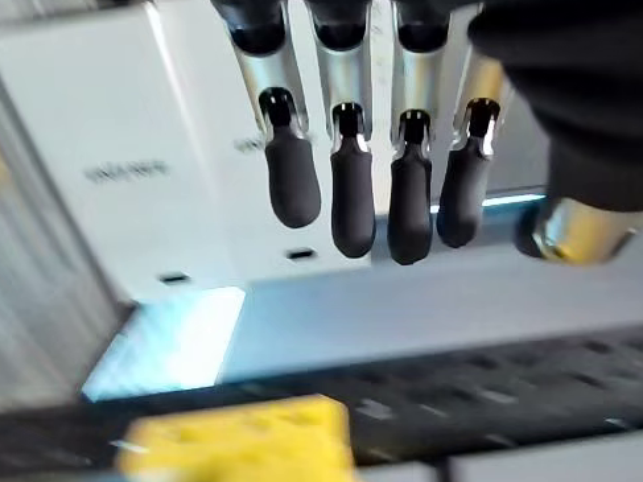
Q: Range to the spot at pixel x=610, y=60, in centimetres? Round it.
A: Around 8 centimetres.
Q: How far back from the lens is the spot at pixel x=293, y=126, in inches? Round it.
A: Around 6 inches.
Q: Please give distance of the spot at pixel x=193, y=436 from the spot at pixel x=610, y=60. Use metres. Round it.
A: Around 0.22 metres.
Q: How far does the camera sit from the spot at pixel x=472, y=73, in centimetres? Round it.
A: Around 14 centimetres.
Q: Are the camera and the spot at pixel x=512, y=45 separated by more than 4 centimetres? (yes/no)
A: Yes.
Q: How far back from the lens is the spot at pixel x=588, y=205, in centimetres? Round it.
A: Around 12 centimetres.
